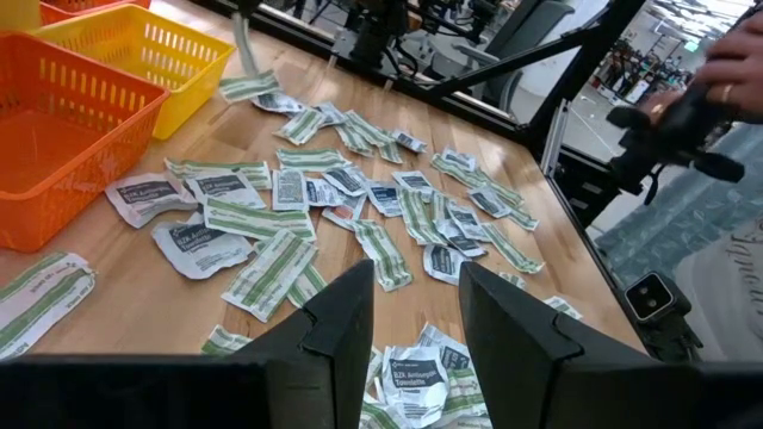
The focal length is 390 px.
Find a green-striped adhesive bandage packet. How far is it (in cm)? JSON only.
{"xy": [258, 290], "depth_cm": 26.9}
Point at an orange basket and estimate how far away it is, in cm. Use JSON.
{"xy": [78, 107], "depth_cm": 31.0}
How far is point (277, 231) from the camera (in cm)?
31.8
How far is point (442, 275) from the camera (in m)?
0.361
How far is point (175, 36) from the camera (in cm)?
41.7
